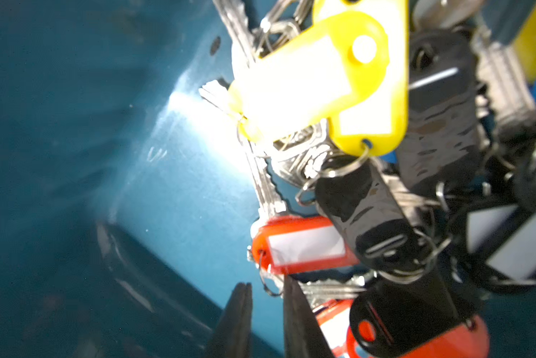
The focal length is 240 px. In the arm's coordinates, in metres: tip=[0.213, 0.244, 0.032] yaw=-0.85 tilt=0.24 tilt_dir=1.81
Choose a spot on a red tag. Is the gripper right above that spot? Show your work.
Red tag: at (302, 244)
Going straight down, the gripper lands at: (275, 273)
Error right in the picture ~ 0.011 m
Error up in the picture ~ 0.016 m
Picture right, in the arm's axes = (cos(yaw), sin(yaw)) = (cos(-0.85), sin(-0.85)) = (0.660, -0.751)
Picture up, in the arm's axes = (-sin(yaw), cos(yaw)) = (0.751, 0.660)
Move = error right * picture right + error up * picture up = 0.011 * (0.660, -0.751) + 0.016 * (0.751, 0.660) = (0.019, 0.002) m
Goal = tip + move = (0.213, 0.244) + (0.019, 0.002) = (0.232, 0.246) m
Length of the move = sqrt(0.019**2 + 0.002**2) = 0.019 m
Lined up (within 0.02 m)? 0.019 < 0.02, so yes
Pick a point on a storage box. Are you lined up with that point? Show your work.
Storage box: at (40, 92)
Going straight down, the gripper lands at: (275, 273)
Error right in the picture ~ -0.047 m
Error up in the picture ~ 0.074 m
Picture right, in the arm's axes = (cos(yaw), sin(yaw)) = (cos(-0.85), sin(-0.85)) = (0.660, -0.751)
Picture up, in the arm's axes = (-sin(yaw), cos(yaw)) = (0.751, 0.660)
Move = error right * picture right + error up * picture up = -0.047 * (0.660, -0.751) + 0.074 * (0.751, 0.660) = (0.025, 0.084) m
Goal = tip + move = (0.213, 0.244) + (0.025, 0.084) = (0.238, 0.328) m
Length of the move = sqrt(0.025**2 + 0.084**2) = 0.088 m
Lined up (within 0.02 m)? 0.088 >= 0.02, so no
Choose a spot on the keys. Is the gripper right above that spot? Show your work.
Keys: at (298, 162)
Going straight down, the gripper lands at: (275, 273)
Error right in the picture ~ 0.008 m
Error up in the picture ~ 0.048 m
Picture right, in the arm's axes = (cos(yaw), sin(yaw)) = (cos(-0.85), sin(-0.85)) = (0.660, -0.751)
Picture up, in the arm's axes = (-sin(yaw), cos(yaw)) = (0.751, 0.660)
Move = error right * picture right + error up * picture up = 0.008 * (0.660, -0.751) + 0.048 * (0.751, 0.660) = (0.041, 0.026) m
Goal = tip + move = (0.213, 0.244) + (0.041, 0.026) = (0.254, 0.270) m
Length of the move = sqrt(0.041**2 + 0.026**2) = 0.049 m
Lined up (within 0.02 m)? 0.049 >= 0.02, so no
